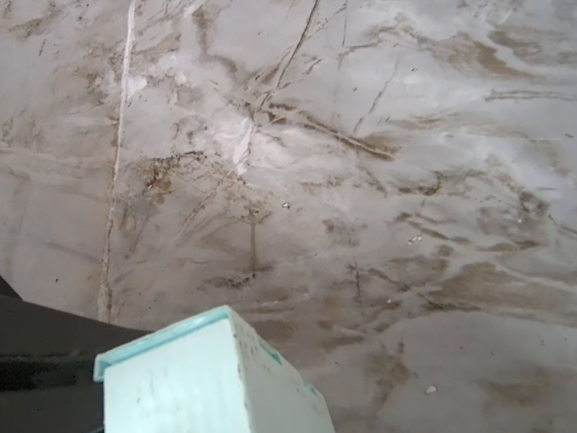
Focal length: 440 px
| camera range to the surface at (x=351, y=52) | 256 millimeters |
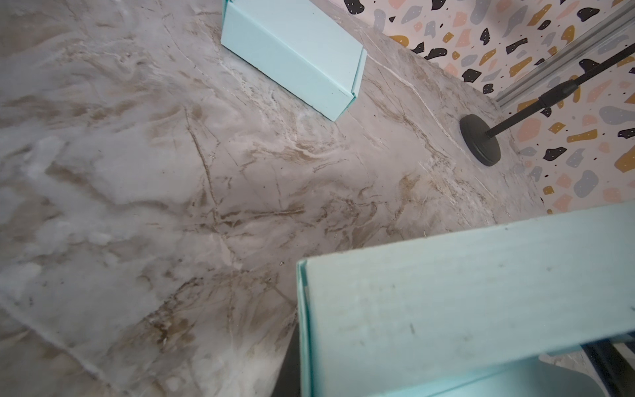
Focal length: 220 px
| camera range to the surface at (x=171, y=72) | 205 millimeters |
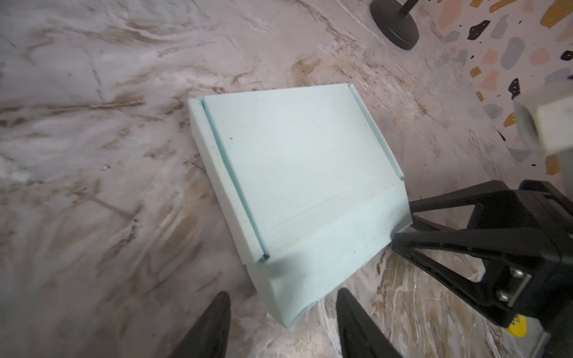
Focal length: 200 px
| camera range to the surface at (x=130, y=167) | 135 millimeters |
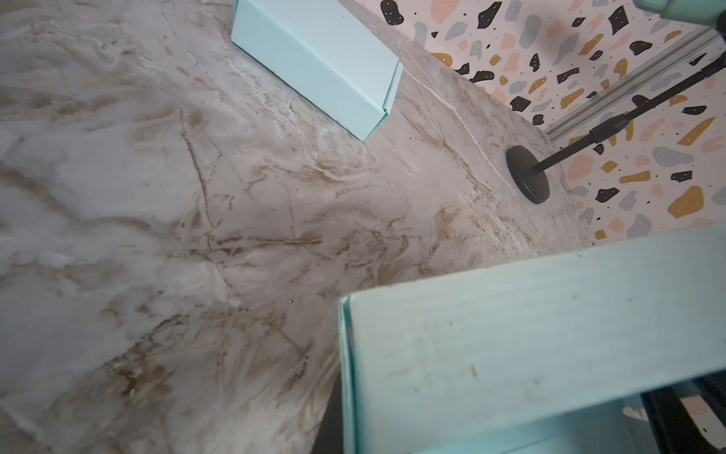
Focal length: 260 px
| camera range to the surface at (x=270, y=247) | 194 millimeters |
